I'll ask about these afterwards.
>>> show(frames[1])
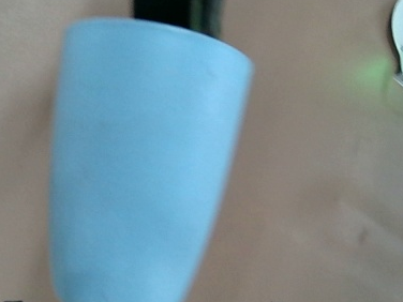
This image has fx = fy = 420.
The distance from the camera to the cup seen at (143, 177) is 0.17 m.
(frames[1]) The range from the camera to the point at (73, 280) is 0.18 m.
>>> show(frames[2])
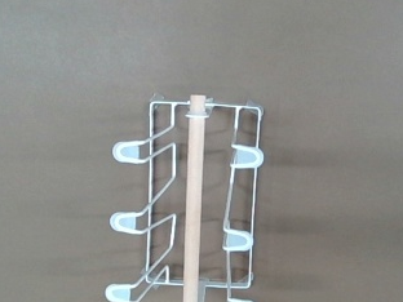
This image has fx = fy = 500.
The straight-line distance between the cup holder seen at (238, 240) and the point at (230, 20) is 0.27 m.
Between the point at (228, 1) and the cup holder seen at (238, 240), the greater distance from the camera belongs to the point at (228, 1).
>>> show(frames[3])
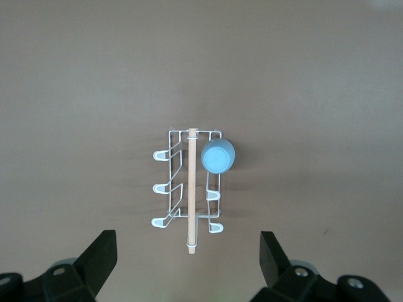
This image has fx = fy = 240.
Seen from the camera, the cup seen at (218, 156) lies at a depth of 0.47 m.
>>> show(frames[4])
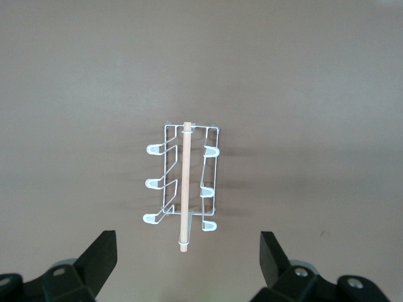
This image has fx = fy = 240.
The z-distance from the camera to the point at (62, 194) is 0.63 m.
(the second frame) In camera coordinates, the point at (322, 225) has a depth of 0.62 m.
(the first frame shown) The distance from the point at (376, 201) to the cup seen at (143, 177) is 0.62 m.
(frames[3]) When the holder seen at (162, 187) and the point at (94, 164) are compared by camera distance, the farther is the point at (94, 164).
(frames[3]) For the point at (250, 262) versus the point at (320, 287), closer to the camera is the point at (320, 287).
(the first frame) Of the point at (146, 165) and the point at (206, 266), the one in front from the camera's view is the point at (146, 165).
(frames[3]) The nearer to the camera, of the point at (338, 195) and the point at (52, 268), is the point at (52, 268).
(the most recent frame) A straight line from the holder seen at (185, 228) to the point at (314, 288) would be 0.38 m long.
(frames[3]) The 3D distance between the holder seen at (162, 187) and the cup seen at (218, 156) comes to 0.13 m.
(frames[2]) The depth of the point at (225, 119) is 0.60 m.
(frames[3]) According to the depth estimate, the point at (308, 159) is 0.63 m from the camera.
